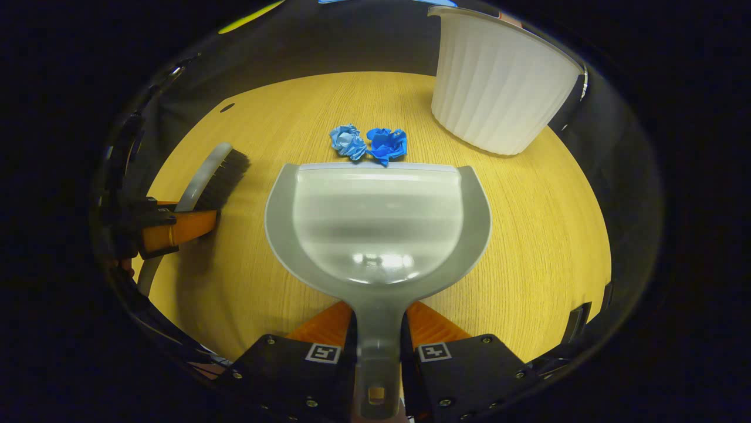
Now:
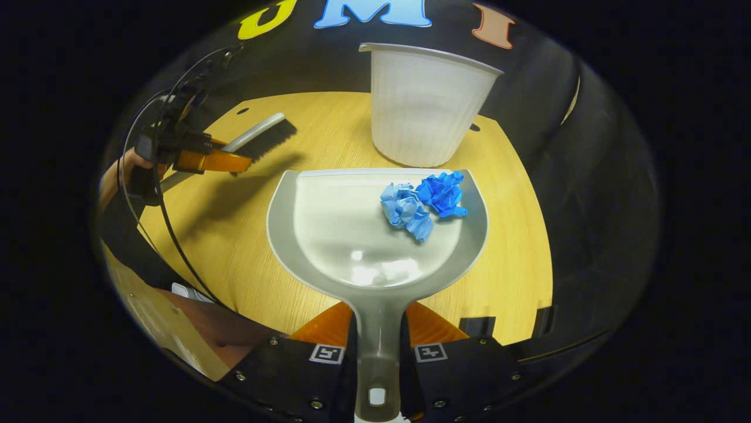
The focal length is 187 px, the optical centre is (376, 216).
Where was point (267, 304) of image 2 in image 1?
hidden
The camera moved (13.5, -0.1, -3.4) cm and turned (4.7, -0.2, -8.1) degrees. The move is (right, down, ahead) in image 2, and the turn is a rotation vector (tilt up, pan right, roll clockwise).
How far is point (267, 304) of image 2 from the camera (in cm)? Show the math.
Match in image 1: hidden, so can't triangulate
Depth: about 17.2 cm
